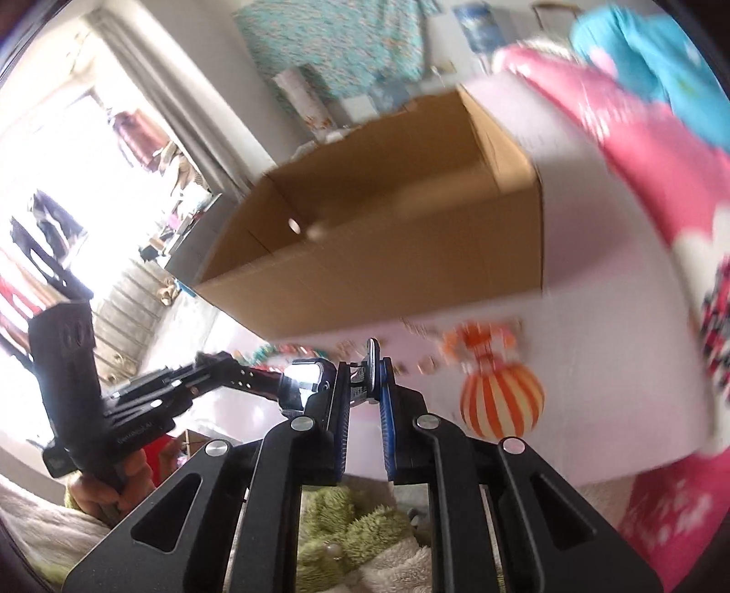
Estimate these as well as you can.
- camera range to pixel column 340, row 538: 0.18 m
- camera range to pixel column 295, row 75: 1.38 m
- camera range to pixel column 487, row 338: 0.19 m
- camera range to pixel column 330, row 126: 1.70 m
- camera range to pixel column 193, row 111: 1.21 m
